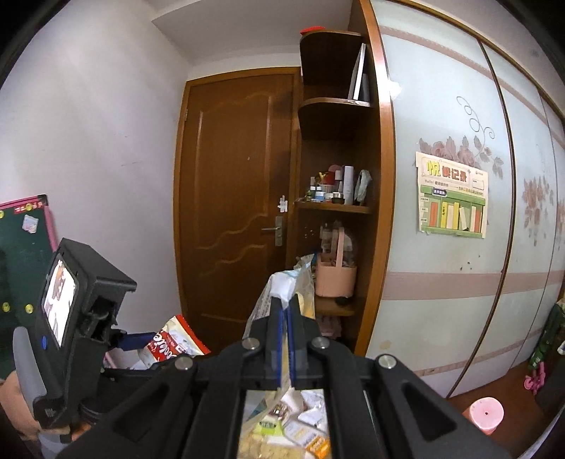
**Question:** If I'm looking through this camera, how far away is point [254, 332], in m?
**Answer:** 0.091 metres or so.

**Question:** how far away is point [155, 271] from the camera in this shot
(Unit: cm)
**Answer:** I'd estimate 128.6 centimetres.

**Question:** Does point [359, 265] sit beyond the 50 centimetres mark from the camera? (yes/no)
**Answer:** yes

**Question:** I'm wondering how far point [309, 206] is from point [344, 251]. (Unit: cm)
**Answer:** Close to 26.0 centimetres.

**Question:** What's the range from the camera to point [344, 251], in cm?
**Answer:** Depth: 89.6 centimetres.

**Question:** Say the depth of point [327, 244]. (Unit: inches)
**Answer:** Point [327, 244] sits about 35.8 inches away.

